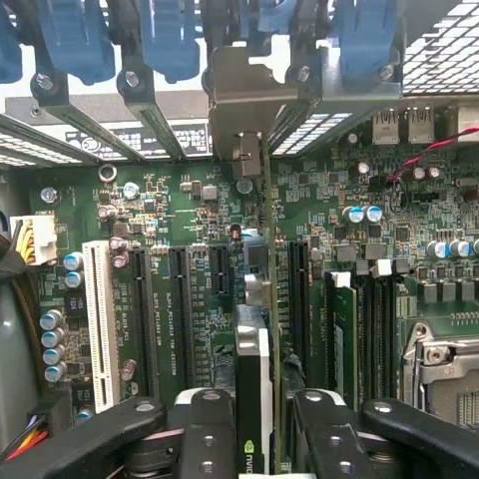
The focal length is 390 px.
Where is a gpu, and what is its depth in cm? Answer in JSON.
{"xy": [254, 398], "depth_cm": 13.0}
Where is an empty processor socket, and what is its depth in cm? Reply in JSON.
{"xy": [470, 388], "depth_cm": 21.4}
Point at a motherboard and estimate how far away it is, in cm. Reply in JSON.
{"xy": [477, 201], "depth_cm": 20.9}
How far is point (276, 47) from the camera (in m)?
0.09
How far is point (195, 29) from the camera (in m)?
0.08
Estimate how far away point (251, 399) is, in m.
0.13
